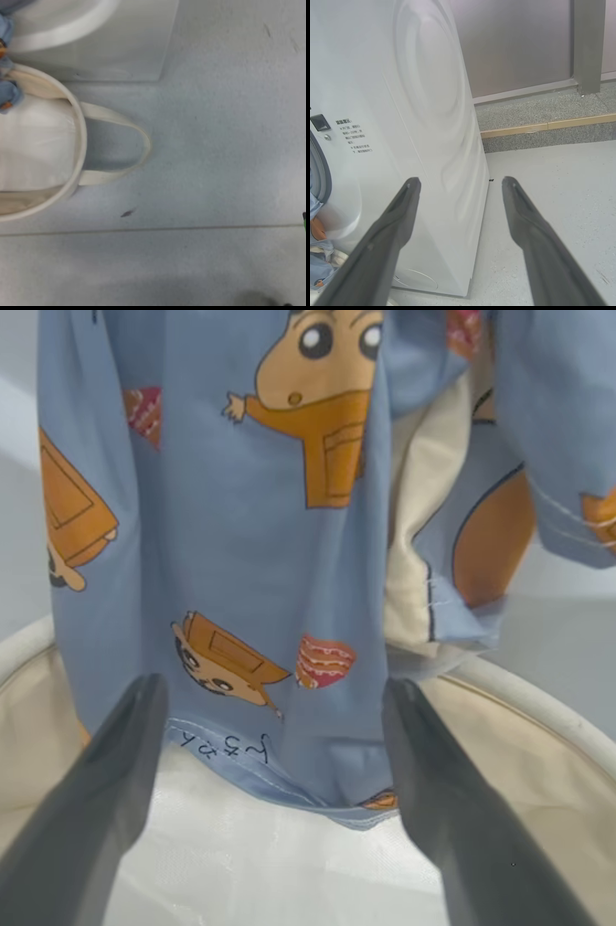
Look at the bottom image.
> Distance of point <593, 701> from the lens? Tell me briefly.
From the viewpoint of this photo, point <593, 701> is 24.7 centimeters away.
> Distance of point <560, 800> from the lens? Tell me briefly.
From the viewpoint of this photo, point <560, 800> is 18.6 centimeters away.
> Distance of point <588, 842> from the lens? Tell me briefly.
From the viewpoint of this photo, point <588, 842> is 18.1 centimeters away.
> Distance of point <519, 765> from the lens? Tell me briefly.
From the viewpoint of this photo, point <519, 765> is 18.9 centimeters away.
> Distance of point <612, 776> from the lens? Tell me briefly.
From the viewpoint of this photo, point <612, 776> is 17.6 centimeters away.
